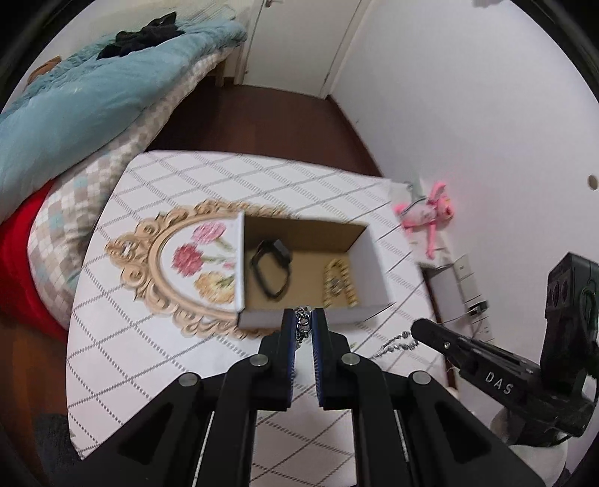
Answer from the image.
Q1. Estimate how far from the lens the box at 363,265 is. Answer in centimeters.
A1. roughly 31.8 cm

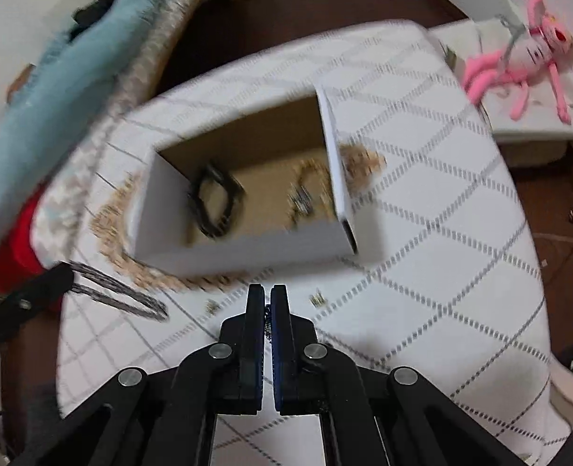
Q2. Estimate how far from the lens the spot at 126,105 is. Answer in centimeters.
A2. roughly 54.2 cm

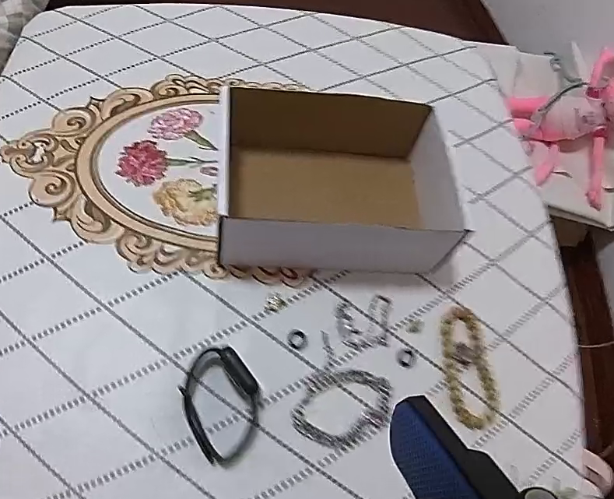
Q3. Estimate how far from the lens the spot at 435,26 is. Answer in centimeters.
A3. roughly 133.4 cm

